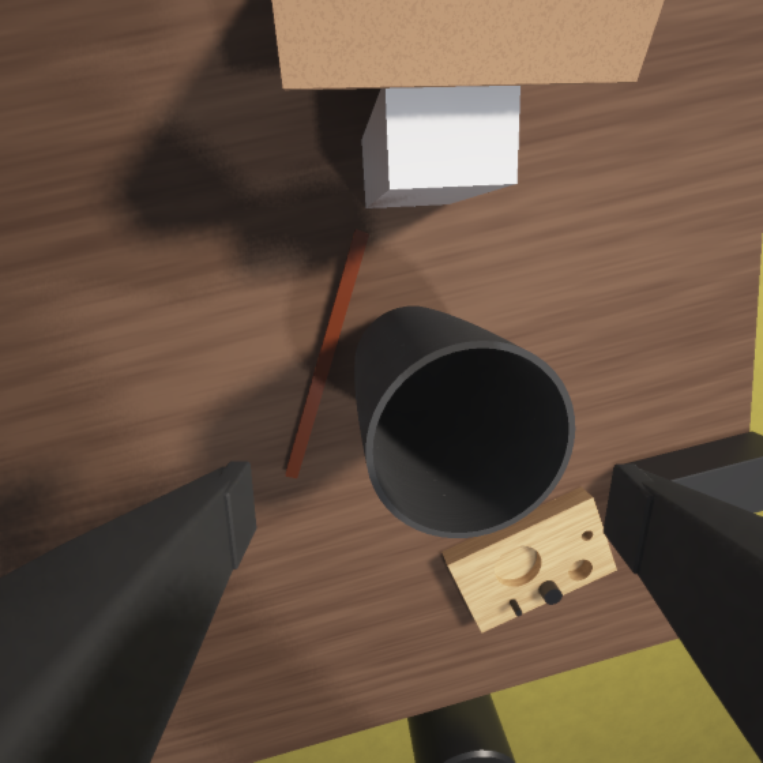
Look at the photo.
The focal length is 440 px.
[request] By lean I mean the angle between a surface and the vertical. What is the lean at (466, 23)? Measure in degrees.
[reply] 64 degrees
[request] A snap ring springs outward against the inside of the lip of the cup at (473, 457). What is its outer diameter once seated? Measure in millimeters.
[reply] 76 millimeters
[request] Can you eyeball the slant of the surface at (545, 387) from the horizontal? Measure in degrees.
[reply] 90 degrees
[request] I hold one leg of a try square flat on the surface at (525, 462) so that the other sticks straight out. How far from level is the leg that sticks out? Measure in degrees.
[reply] 1 degree
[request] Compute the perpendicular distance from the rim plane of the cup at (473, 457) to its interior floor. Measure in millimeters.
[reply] 121 millimeters
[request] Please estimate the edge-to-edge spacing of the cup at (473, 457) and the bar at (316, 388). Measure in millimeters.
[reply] 13 millimeters
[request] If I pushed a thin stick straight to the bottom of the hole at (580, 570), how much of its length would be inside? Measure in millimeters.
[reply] 11 millimeters
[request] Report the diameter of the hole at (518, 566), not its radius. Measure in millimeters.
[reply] 36 millimeters
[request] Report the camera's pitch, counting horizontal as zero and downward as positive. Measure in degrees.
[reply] 71 degrees
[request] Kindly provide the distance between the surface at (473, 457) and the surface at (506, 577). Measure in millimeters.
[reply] 163 millimeters
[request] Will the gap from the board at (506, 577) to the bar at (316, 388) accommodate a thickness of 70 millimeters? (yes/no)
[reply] Yes
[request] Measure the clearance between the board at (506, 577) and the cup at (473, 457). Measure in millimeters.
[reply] 109 millimeters
